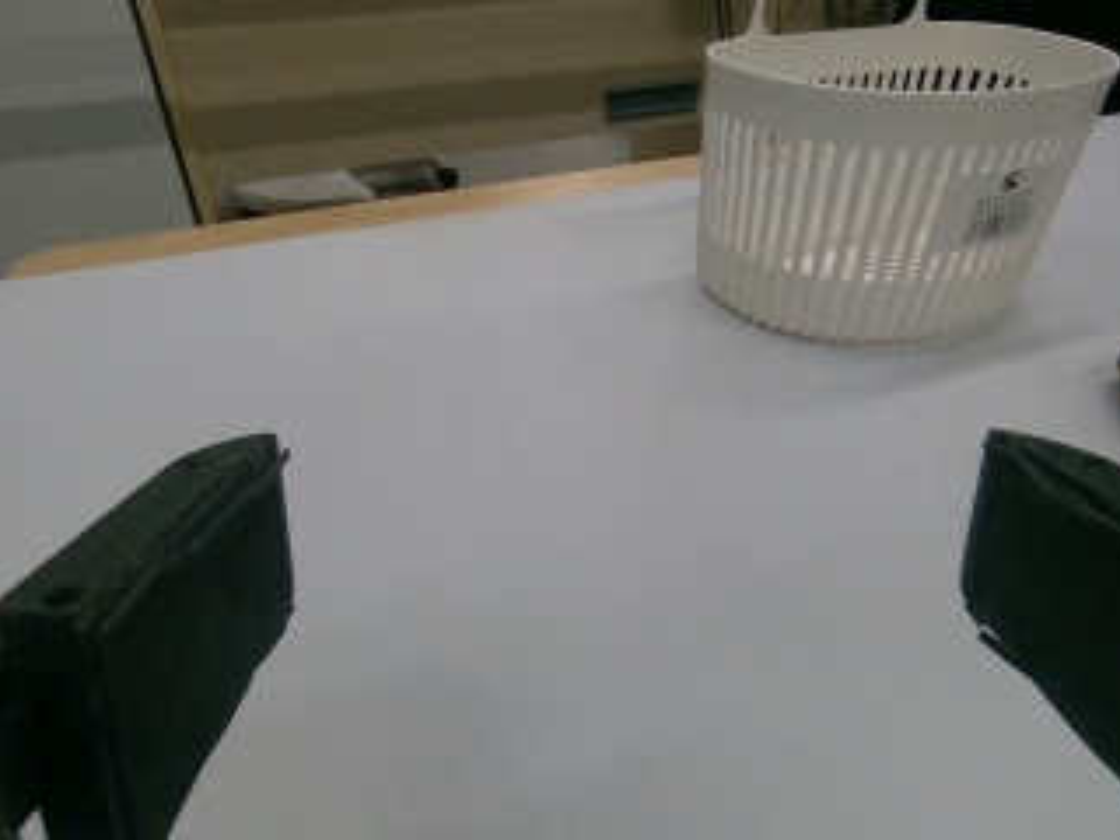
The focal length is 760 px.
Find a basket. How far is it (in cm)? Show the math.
Location: (897, 173)
Opposite edges: (703, 165), (1070, 178)
Apparent span = √((1070 - 703)² + (178 - 165)²) = 367 px
Actual span ≈ 13.9 cm
Distance from the camera = focal length · actual span / apparent span = 760 · 13.9 / 367 = 28.8 cm
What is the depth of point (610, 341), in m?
0.322
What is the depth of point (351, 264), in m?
0.386
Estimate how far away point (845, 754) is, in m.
0.172
